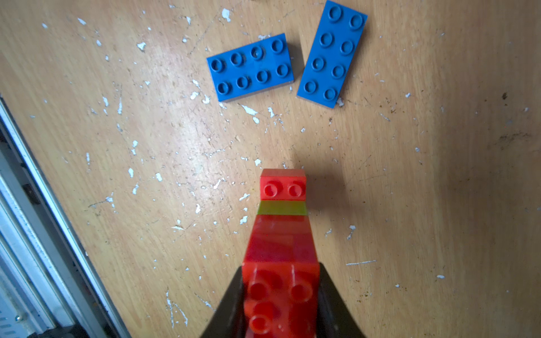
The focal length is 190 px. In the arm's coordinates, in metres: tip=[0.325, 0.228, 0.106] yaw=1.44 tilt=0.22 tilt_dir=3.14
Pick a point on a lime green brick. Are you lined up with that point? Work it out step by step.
Lime green brick: at (290, 208)
Where the gripper would land: (275, 275)
Error right in the image ~ 0.009 m
Error up in the image ~ 0.022 m
Image right, in the arm's axes = (cos(yaw), sin(yaw)) = (cos(1.44), sin(1.44)) = (0.130, 0.991)
Image up, in the arm's axes = (-sin(yaw), cos(yaw)) = (-0.991, 0.130)
Move = error right * image right + error up * image up = 0.009 * (0.130, 0.991) + 0.022 * (-0.991, 0.130) = (-0.021, 0.012) m
Target = tip + move = (0.325, 0.228) + (-0.021, 0.012) = (0.304, 0.240) m
Length of the move = sqrt((-0.021)**2 + 0.012**2) = 0.024 m
Lined up (within 0.02 m)? 0.024 >= 0.02, so no
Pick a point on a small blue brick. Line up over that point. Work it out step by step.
Small blue brick: at (342, 22)
Where the gripper would land: (275, 275)
Error right in the image ~ 0.045 m
Error up in the image ~ 0.133 m
Image right, in the arm's axes = (cos(yaw), sin(yaw)) = (cos(1.44), sin(1.44)) = (0.130, 0.991)
Image up, in the arm's axes = (-sin(yaw), cos(yaw)) = (-0.991, 0.130)
Move = error right * image right + error up * image up = 0.045 * (0.130, 0.991) + 0.133 * (-0.991, 0.130) = (-0.126, 0.062) m
Target = tip + move = (0.325, 0.228) + (-0.126, 0.062) = (0.199, 0.290) m
Length of the move = sqrt((-0.126)**2 + 0.062**2) = 0.140 m
Lined up already (within 0.02 m)? 0.140 >= 0.02, so no
